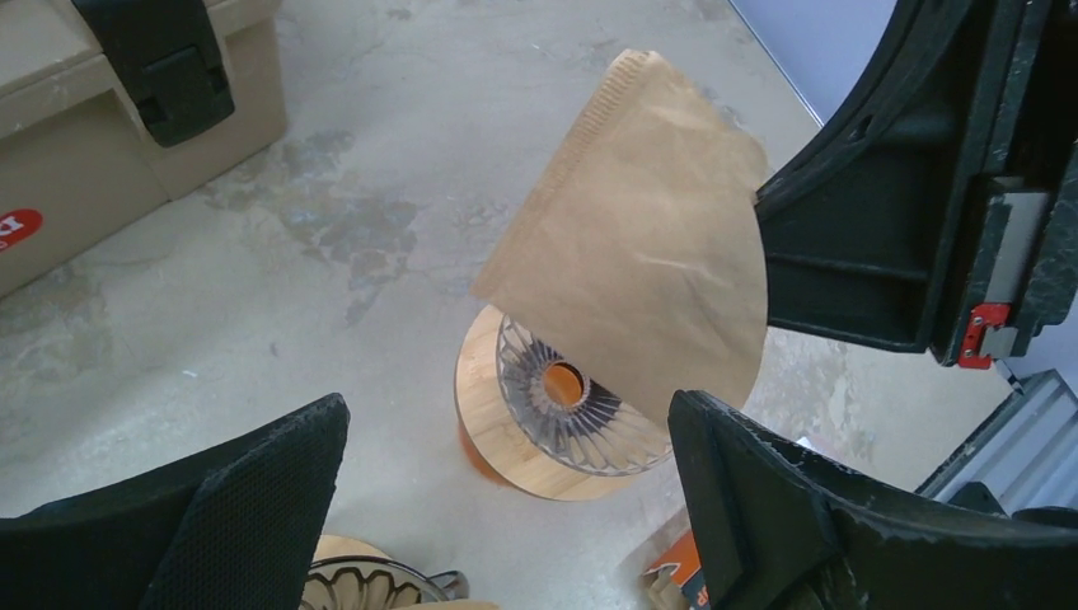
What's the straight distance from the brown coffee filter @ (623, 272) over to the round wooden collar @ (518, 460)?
around 12.7 centimeters

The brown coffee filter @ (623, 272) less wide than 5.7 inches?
yep

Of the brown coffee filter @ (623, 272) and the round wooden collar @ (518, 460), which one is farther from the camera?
the round wooden collar

